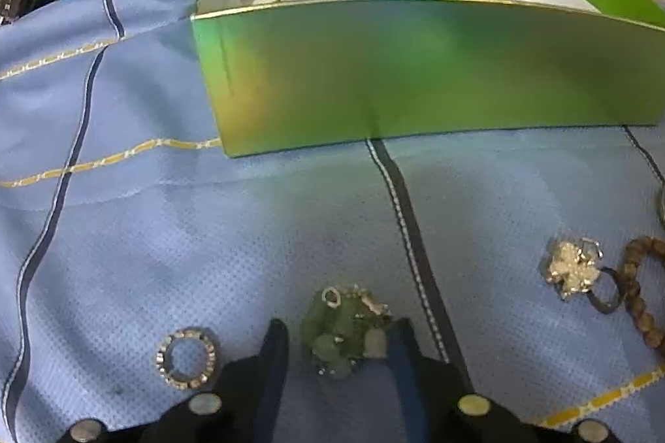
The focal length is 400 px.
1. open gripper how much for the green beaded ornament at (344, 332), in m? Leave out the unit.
0.023
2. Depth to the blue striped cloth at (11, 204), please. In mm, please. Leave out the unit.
170
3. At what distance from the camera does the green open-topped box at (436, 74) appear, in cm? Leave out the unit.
16.1
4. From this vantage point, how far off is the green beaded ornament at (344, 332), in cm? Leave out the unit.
12.8
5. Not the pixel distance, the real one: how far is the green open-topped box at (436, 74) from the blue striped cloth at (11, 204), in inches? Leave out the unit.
9.1
